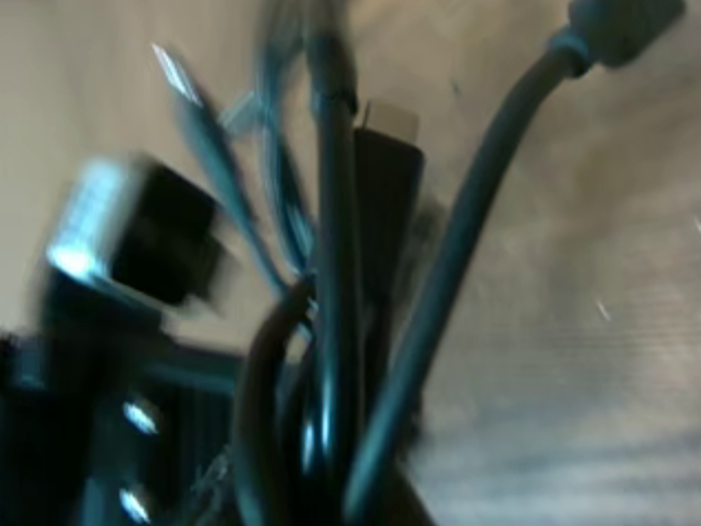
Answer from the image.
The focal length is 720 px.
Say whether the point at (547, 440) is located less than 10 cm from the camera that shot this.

Nope.

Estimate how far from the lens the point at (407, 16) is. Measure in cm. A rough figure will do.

Around 25 cm.

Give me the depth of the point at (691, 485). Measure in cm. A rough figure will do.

Around 20 cm.

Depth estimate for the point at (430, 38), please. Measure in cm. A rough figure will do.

Around 24 cm.

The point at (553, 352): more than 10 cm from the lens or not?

Yep.

